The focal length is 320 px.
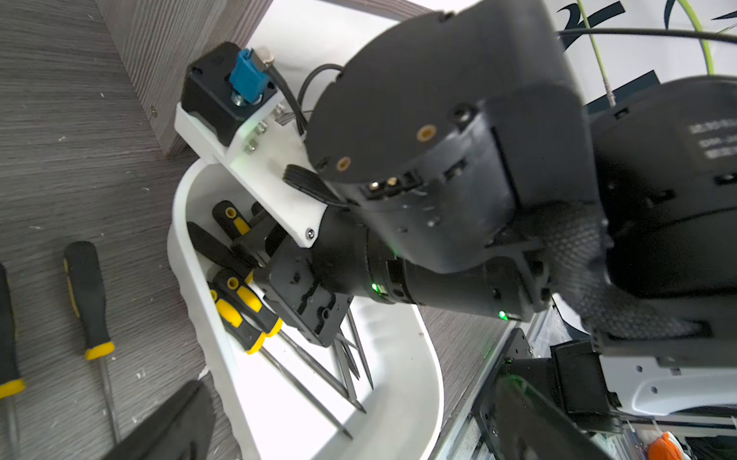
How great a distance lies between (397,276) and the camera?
15.1 centimetres

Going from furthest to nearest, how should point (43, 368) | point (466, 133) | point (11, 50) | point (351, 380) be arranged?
point (351, 380) → point (11, 50) → point (43, 368) → point (466, 133)

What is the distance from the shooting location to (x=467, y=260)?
0.366ft

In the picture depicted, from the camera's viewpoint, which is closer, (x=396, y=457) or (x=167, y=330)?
(x=167, y=330)

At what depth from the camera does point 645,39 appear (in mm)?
539

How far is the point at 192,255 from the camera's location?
6.40 inches

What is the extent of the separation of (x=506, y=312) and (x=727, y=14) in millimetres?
666

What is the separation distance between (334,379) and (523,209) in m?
0.229

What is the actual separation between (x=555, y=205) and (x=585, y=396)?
1.289 ft

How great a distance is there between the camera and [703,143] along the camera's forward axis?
99 millimetres

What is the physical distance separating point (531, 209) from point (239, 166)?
12.2cm

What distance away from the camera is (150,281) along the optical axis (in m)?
0.205

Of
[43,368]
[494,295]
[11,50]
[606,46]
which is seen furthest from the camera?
[606,46]

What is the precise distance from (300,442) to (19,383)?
0.561 ft

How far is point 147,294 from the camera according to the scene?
0.663ft

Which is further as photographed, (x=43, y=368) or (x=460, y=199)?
(x=43, y=368)

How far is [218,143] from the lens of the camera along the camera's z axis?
14.7cm

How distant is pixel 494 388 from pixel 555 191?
41.8 centimetres

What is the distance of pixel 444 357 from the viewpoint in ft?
1.323

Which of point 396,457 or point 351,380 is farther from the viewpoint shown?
point 351,380

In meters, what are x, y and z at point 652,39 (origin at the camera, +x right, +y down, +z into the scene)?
(0.455, -0.289, 0.534)

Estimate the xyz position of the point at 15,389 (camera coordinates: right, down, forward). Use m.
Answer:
(-0.168, 0.071, 0.144)

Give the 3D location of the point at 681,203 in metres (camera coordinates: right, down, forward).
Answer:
(0.089, -0.007, 0.098)
